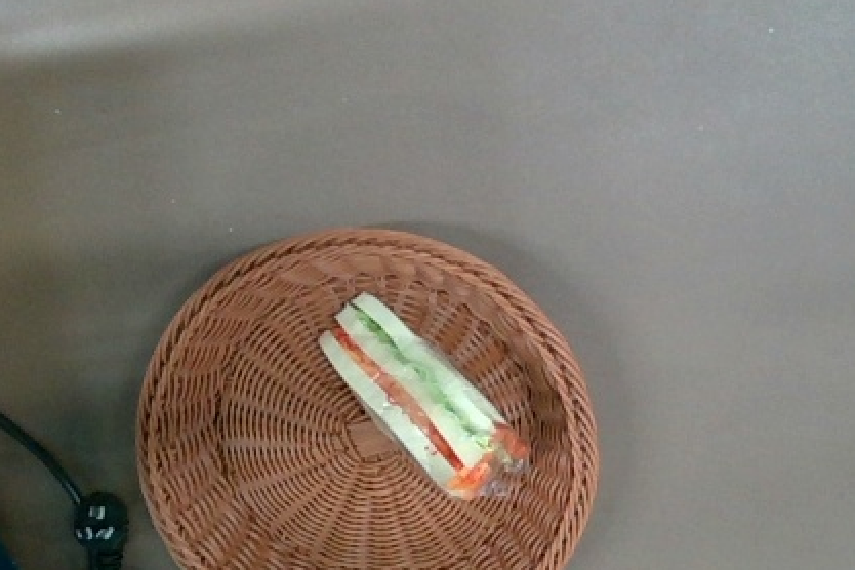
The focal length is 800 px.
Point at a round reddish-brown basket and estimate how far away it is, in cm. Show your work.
Pixel: (273, 478)
Edge pixels: (136, 445), (597, 445)
Apparent size = 597 - 136 = 461 px
Physical size ≈ 29.5 cm
Depth = focal length · physical size / apparent size = 800 · 29.5 / 461 = 51.2 cm
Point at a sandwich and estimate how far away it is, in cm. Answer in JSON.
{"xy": [419, 396], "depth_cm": 45.1}
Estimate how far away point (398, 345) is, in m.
0.481
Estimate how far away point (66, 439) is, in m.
0.565
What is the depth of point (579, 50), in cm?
50.4
